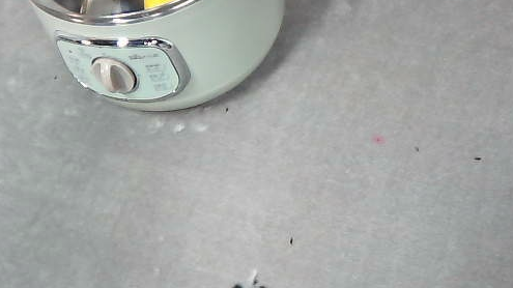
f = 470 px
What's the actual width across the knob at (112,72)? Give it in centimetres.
The knob at (112,72) is roughly 4.0 centimetres across.
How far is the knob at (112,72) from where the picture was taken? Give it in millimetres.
From the lens, the knob at (112,72) is about 408 millimetres away.
